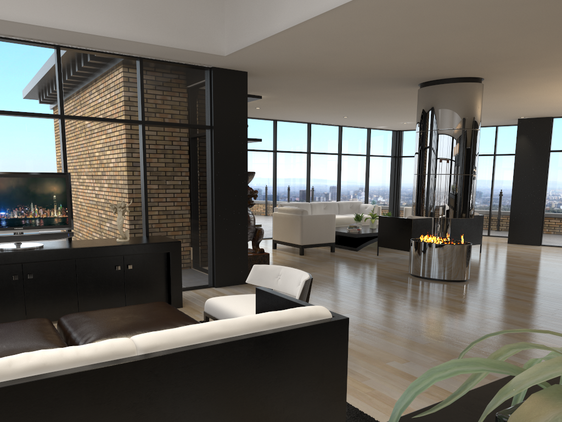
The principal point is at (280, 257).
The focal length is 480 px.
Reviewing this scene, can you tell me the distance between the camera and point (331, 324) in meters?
2.30

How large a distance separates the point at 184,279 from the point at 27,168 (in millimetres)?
2162

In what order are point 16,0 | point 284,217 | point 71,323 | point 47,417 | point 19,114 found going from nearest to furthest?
point 47,417 < point 71,323 < point 16,0 < point 19,114 < point 284,217

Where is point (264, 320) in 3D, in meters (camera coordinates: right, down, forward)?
(-0.07, 0.28, 2.16)

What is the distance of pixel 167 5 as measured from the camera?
4.92 m

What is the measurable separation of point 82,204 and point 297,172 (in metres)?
7.01

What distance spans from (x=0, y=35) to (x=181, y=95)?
74.7 inches

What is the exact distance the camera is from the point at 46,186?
15.4 ft

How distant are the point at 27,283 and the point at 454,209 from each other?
524 cm

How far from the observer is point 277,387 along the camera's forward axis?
2.17 meters

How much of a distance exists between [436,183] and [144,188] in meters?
3.87

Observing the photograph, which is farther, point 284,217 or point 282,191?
point 282,191

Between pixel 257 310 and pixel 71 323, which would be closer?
pixel 257 310

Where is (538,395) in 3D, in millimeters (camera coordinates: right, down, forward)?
(198, 106, 372)

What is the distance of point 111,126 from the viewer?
212 inches

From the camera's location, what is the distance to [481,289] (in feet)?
20.9

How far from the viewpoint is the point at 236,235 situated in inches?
250

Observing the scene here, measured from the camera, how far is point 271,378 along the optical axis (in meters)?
2.14

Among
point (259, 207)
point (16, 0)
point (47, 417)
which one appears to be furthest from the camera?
point (259, 207)

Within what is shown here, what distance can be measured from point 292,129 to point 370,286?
6.10 m

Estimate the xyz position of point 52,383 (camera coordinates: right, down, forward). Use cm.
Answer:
(-77, 42, 163)

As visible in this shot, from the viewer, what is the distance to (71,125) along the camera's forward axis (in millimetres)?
5172

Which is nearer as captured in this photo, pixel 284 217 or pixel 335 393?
pixel 335 393
